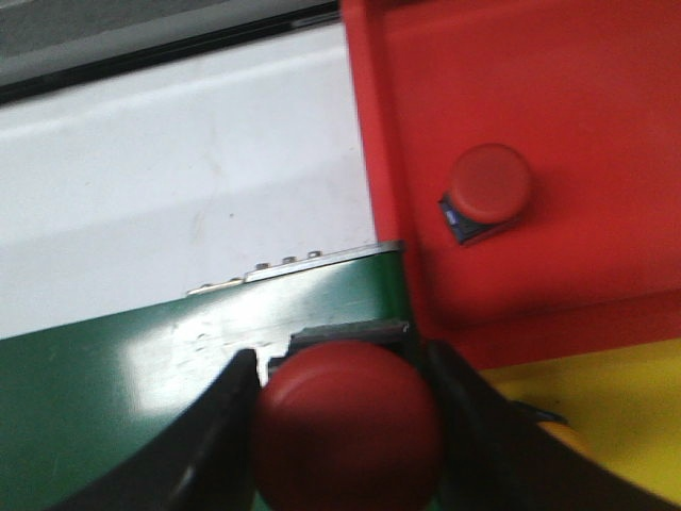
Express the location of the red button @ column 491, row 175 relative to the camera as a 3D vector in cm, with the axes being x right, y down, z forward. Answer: (7.1, -3.1, 24.3)
